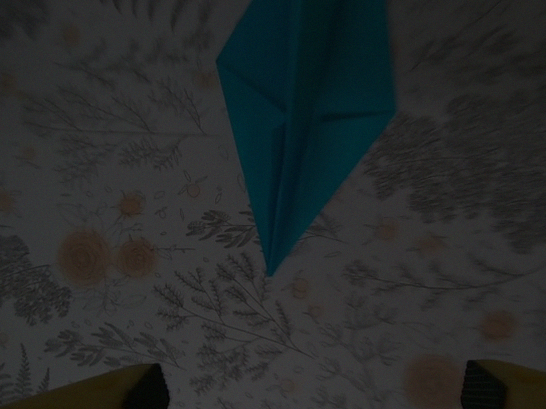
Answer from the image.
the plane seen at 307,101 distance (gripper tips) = 7.7 inches
